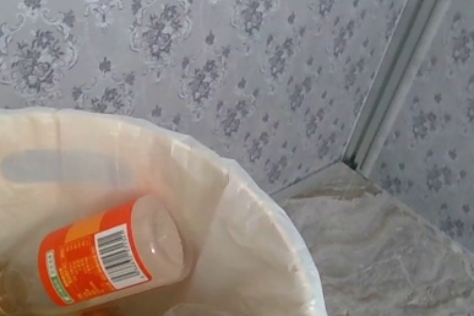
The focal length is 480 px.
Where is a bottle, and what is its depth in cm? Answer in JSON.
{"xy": [121, 252], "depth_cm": 28.4}
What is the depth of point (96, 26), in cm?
37.7
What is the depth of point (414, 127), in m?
0.75
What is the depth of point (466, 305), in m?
0.61
